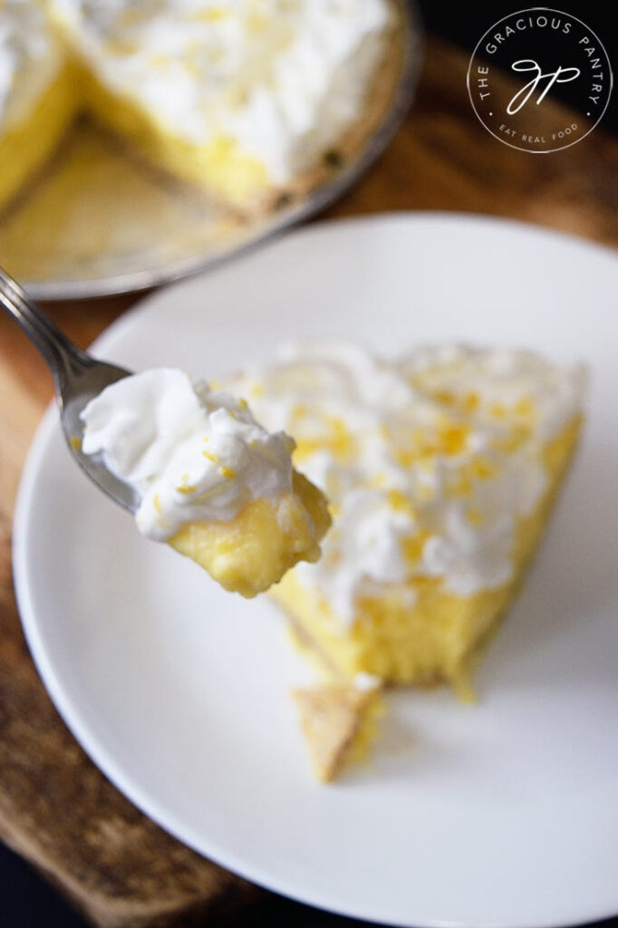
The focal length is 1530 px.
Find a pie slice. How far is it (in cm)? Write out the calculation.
Pixel: (418, 497)
Edges: (381, 679), (451, 347)
Apparent size = √((451 - 381)² + (679 - 347)²) = 339 px
True size ≈ 9.5 cm
Depth = focal length × true size / apparent size = 1530 × 9.5 / 339 = 42.9 cm
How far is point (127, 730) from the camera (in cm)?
40.9
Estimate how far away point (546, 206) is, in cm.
52.8
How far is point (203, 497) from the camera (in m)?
0.356
